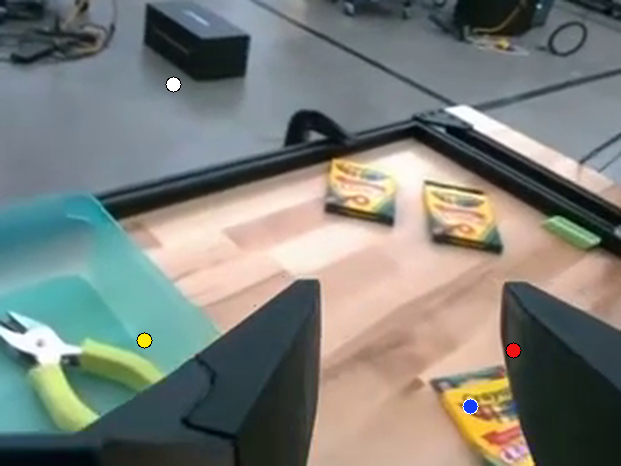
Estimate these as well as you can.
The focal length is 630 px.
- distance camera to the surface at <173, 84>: 287 centimeters
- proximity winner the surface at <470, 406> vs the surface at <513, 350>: The surface at <513, 350>
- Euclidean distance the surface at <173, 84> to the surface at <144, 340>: 260 centimeters
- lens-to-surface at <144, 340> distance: 44 centimeters
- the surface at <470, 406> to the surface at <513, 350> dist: 36 centimeters
